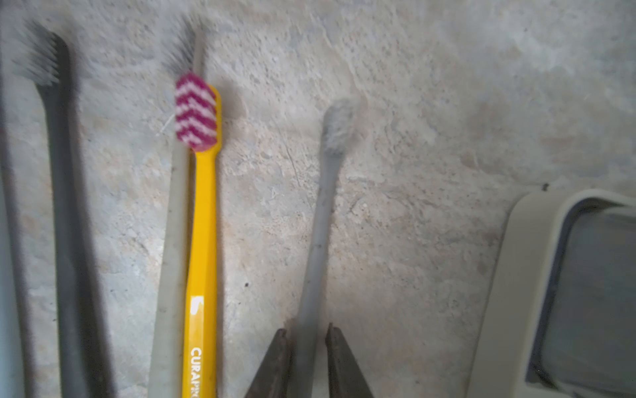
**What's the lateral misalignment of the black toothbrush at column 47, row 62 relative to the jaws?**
Just about 9.9 centimetres to the left.

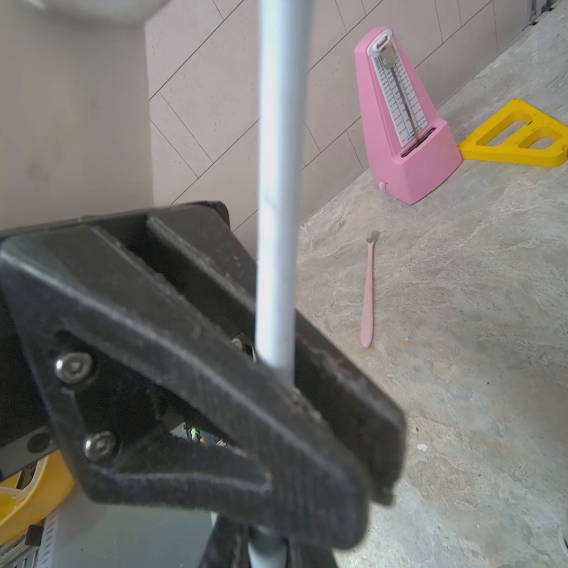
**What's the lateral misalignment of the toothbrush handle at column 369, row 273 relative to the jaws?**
Just about 15.0 centimetres to the right.

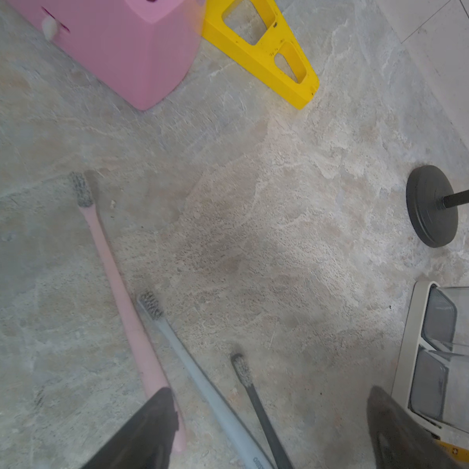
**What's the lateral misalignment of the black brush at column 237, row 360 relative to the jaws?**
Just about 2.7 centimetres to the left.

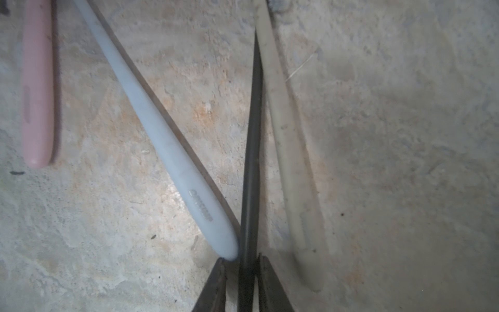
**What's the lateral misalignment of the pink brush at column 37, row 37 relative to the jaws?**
Just about 12.4 centimetres to the left.

